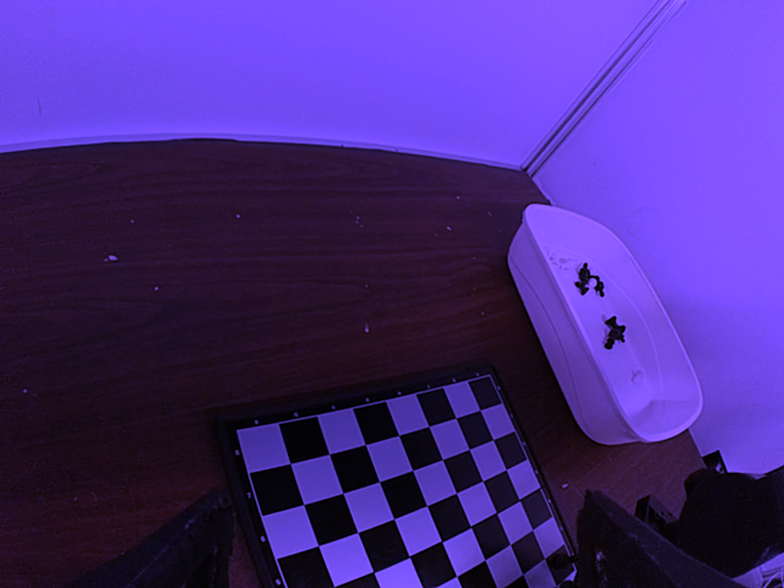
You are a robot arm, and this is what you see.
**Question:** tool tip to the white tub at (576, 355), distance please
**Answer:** 0.390 m

